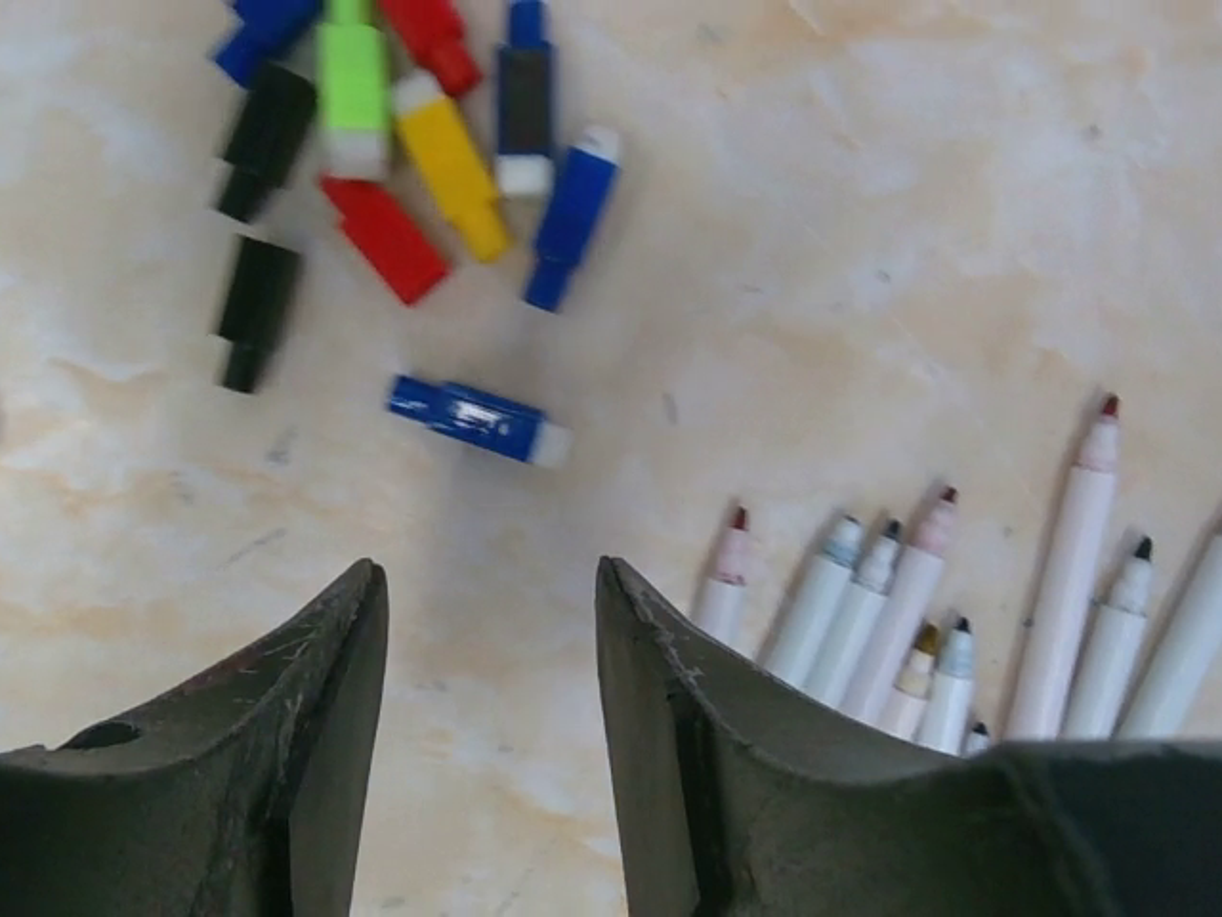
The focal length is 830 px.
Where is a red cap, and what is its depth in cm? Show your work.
Pixel: (380, 230)
Endpoints: (339, 180), (430, 289)
Size in the image = √((430 − 339)² + (289 − 180)²) = 142 px
Real size ≈ 3.0 cm
Distance = focal length × real size ÷ size in the image = 830 × 3.0 ÷ 142 = 17.5 cm
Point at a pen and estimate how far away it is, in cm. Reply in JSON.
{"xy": [1089, 486], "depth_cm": 18.4}
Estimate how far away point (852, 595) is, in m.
0.187
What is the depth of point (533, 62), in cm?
17.3
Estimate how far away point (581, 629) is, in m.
0.197
